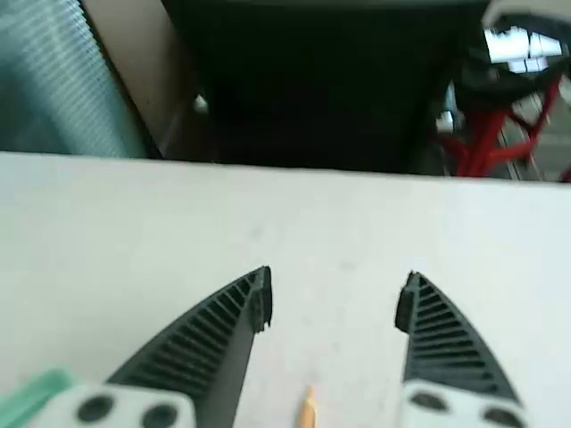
From where the picture was taken, point x=288, y=251 is about 44 centimeters away.
The distance from the camera to point x=252, y=299 is 12 centimeters.
Seen from the camera, point x=253, y=367 lies at a depth of 35 centimeters.
From the lens, point x=175, y=144 is about 136 centimeters away.
Along the camera's viewing axis, point x=316, y=377 is 34 centimeters out.
The z-distance from the camera to point x=70, y=127 is 106 centimeters.
